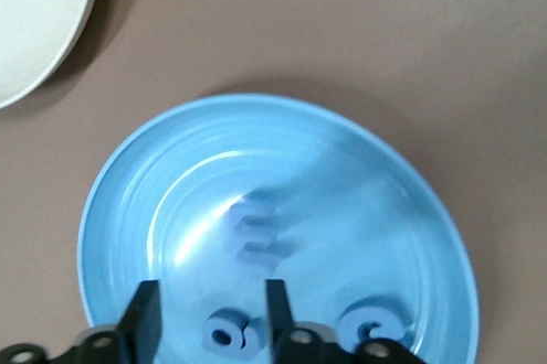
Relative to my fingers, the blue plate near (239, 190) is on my right.
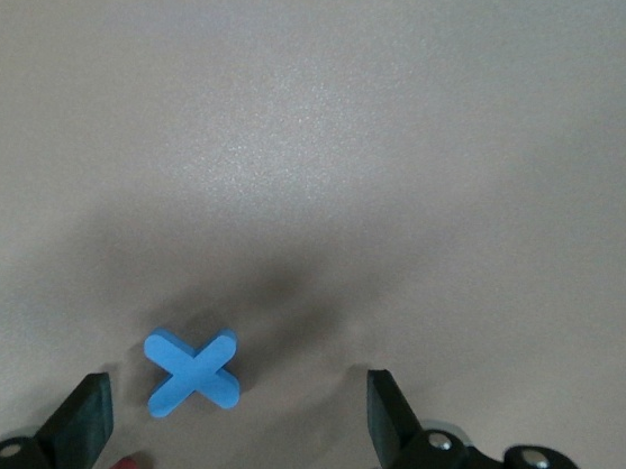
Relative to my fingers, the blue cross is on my left.
